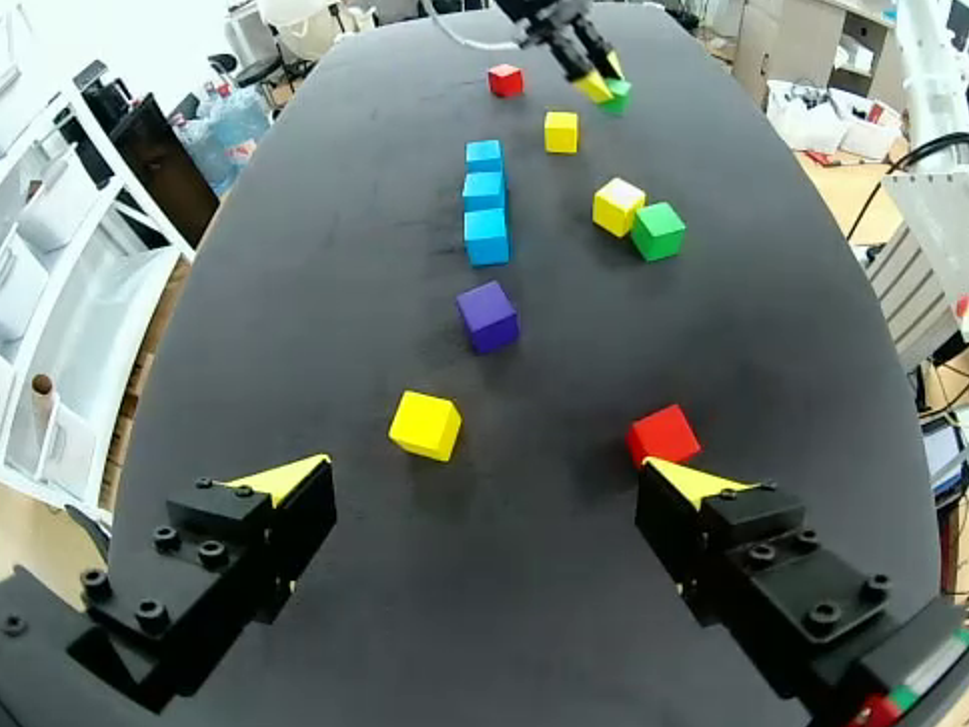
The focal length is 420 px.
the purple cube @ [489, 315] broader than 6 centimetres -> No.
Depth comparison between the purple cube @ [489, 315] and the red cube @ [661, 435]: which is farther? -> The purple cube.
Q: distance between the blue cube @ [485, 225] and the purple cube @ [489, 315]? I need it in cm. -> Around 7.9 centimetres.
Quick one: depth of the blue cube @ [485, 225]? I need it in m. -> Around 0.309 metres.
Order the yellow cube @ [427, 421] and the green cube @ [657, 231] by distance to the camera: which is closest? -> The yellow cube.
